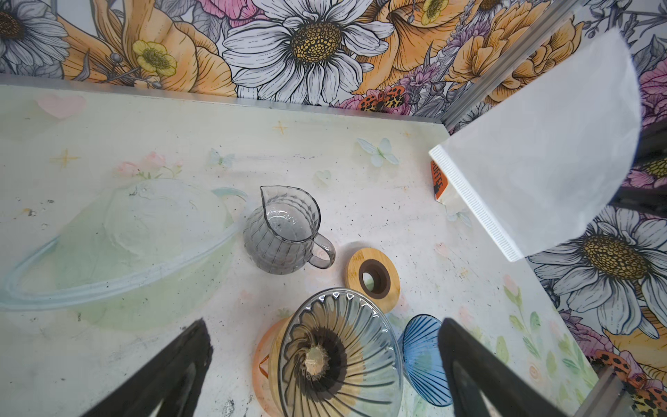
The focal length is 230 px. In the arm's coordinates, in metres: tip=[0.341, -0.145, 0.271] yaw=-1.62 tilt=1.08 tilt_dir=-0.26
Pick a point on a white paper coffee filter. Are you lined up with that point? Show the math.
White paper coffee filter: at (536, 164)
Spot straight below the gripper: (248, 356)
Gap right in the image ≈ 0.150 m
Gap up in the image ≈ 0.102 m
Image right, in the arm's axes = (cos(yaw), sin(yaw)) = (cos(-1.62), sin(-1.62)) = (-0.049, -0.999)
Image up, in the arm's axes = (-sin(yaw), cos(yaw)) = (0.999, -0.049)
Move = gap right × image right + gap up × image up = 0.150 × (-0.049, -0.999) + 0.102 × (0.999, -0.049) = (0.095, -0.155) m
Goal = tip + move = (0.341, -0.145) + (0.095, -0.155) = (0.436, -0.300) m
Length of the move = √(0.095² + (-0.155)²) = 0.182 m
Lined up (within 0.02 m)? 0.182 ≥ 0.02, so no
